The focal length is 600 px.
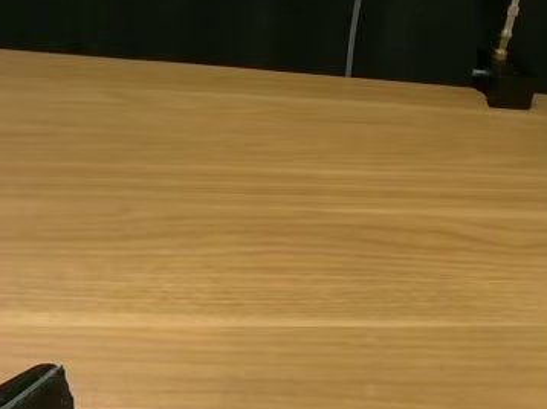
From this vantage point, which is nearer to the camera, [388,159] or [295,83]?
[388,159]

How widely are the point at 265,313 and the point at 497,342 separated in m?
0.126

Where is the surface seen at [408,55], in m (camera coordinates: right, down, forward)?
(0.154, -0.170, 0.665)

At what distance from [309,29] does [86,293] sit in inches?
16.70

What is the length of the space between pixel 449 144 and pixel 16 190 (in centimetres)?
33.5

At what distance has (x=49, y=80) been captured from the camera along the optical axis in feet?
1.795

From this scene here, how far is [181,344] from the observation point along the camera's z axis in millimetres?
301

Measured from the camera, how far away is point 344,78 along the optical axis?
612 mm

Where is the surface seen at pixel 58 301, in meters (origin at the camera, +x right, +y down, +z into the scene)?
(-0.108, 0.050, 0.321)

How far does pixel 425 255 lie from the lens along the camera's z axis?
1.222 ft

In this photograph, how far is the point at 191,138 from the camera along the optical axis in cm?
47.9

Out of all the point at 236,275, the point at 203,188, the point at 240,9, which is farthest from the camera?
the point at 240,9

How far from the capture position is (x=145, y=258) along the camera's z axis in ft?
1.161

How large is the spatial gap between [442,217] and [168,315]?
0.658 feet

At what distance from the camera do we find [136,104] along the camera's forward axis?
20.52 inches

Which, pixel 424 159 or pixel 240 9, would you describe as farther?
pixel 240 9

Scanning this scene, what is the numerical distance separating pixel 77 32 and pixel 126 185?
1.025 ft

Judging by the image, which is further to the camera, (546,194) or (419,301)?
(546,194)

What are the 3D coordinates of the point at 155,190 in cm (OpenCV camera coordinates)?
(-7.8, -1.0, 41.3)

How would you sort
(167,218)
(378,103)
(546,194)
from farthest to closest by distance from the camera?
(378,103) > (546,194) > (167,218)

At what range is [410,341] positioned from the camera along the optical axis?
310mm

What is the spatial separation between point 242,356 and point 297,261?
80 mm

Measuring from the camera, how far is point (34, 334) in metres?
0.301
